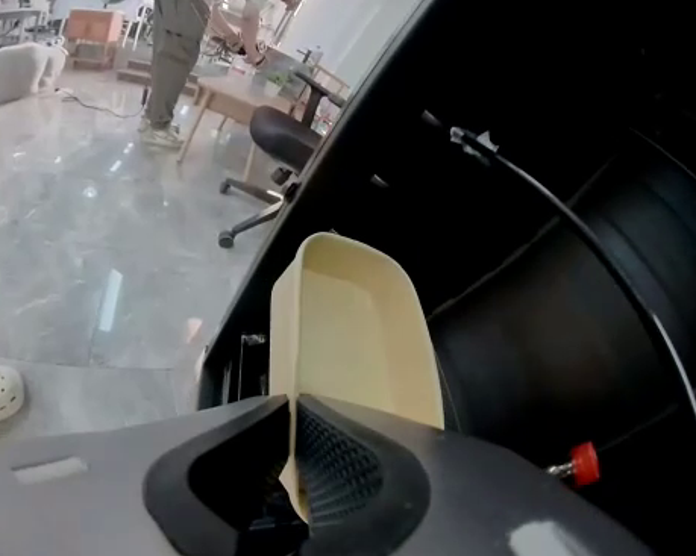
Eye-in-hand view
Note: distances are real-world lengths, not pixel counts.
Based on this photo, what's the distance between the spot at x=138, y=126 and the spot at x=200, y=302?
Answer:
136.5 cm
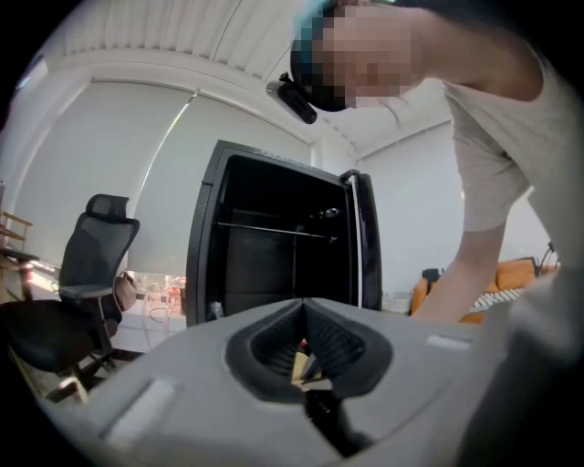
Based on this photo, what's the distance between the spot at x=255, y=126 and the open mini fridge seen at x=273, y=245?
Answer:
164.7 cm
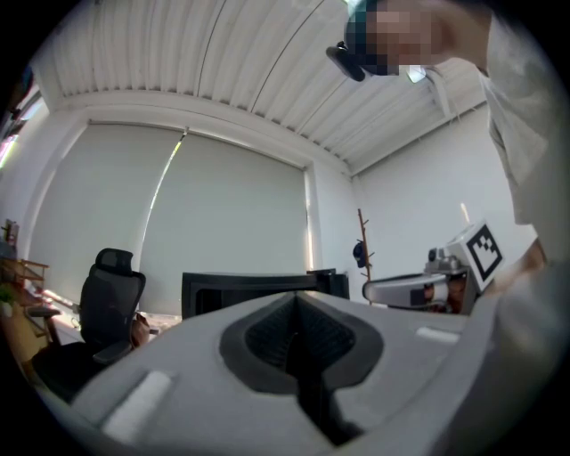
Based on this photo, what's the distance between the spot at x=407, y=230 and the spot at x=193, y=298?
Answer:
227.3 cm
